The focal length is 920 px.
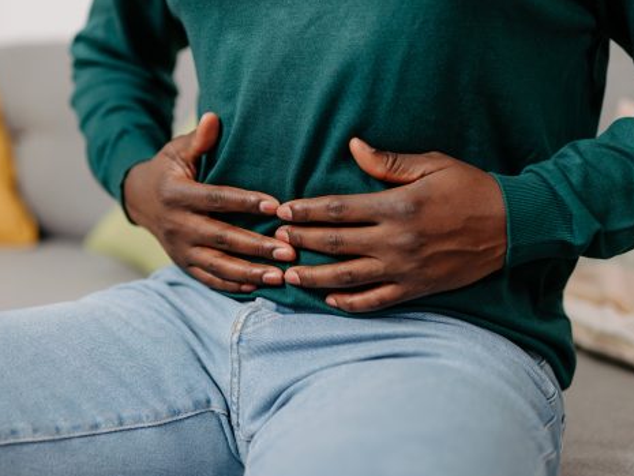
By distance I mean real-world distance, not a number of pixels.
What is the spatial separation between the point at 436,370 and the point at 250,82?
12.5 inches

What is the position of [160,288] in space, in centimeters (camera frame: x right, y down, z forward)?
(-15, 5, 90)

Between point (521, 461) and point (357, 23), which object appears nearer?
point (521, 461)

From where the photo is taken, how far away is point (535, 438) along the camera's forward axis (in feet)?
2.18

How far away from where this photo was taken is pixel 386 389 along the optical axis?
0.64 metres

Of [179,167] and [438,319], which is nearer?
[438,319]

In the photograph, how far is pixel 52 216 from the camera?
2.16 metres

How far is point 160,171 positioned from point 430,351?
0.36 m

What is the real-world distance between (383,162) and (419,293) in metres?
0.11

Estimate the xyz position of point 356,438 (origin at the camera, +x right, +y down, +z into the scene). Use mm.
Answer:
(25, 128, 588)

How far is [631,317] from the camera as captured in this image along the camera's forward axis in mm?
1329

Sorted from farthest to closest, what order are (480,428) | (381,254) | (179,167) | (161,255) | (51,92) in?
(51,92)
(161,255)
(179,167)
(381,254)
(480,428)

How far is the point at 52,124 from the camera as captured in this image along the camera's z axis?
87.8 inches

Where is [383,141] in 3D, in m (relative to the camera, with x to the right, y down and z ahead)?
(0.06, -0.08, 0.79)

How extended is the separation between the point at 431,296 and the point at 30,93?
175cm

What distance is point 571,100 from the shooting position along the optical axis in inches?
33.3

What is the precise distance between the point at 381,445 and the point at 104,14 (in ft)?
2.48

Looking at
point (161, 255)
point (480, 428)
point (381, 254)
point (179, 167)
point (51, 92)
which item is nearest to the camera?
point (480, 428)

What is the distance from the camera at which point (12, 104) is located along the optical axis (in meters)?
2.31

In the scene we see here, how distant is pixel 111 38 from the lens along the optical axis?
114 cm

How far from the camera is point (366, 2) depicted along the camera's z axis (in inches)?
30.6

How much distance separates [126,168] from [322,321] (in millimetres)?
367
